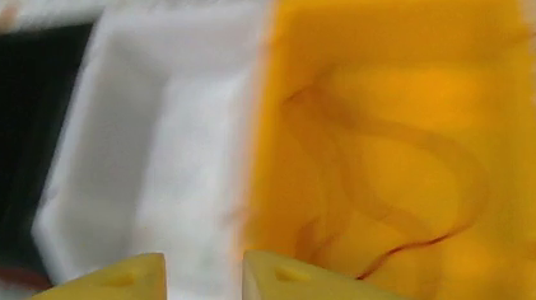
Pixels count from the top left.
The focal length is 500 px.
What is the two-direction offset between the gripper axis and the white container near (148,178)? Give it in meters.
Left 0.035 m, then down 0.135 m.
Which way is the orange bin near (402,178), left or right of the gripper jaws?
Right.
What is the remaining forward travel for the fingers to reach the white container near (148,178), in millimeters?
221 mm.
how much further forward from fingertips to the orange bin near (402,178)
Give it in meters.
0.157 m.
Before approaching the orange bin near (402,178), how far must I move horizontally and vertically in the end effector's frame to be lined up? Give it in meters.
Right 0.113 m, then down 0.091 m.
